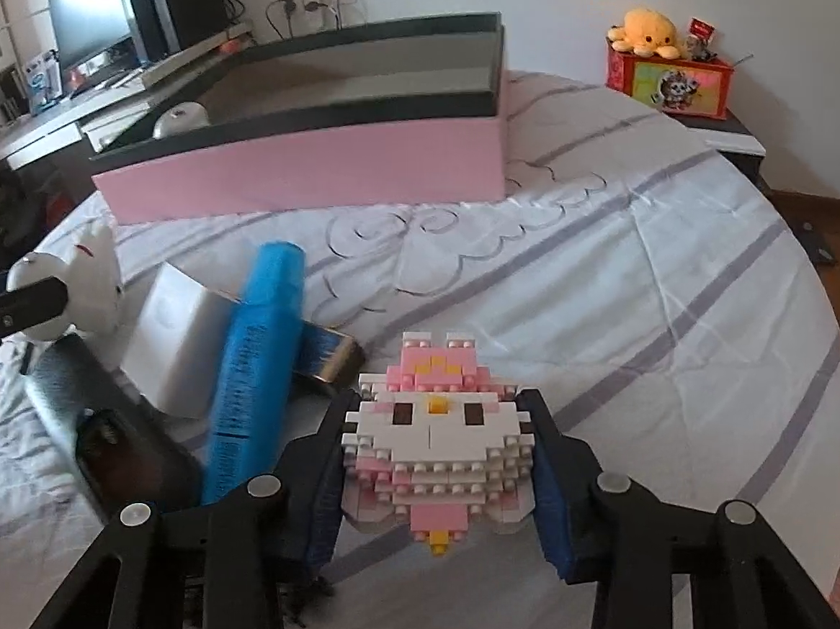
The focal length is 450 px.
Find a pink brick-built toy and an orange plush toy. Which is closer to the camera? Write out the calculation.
Pink brick-built toy: at (436, 445), depth ≈ 8.7 cm
Orange plush toy: at (645, 33), depth ≈ 86.7 cm
Compare the depths: 8.7 < 86.7
Closer to the camera: pink brick-built toy
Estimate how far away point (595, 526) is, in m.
0.067
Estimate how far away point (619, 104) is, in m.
0.289
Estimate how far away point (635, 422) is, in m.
0.120
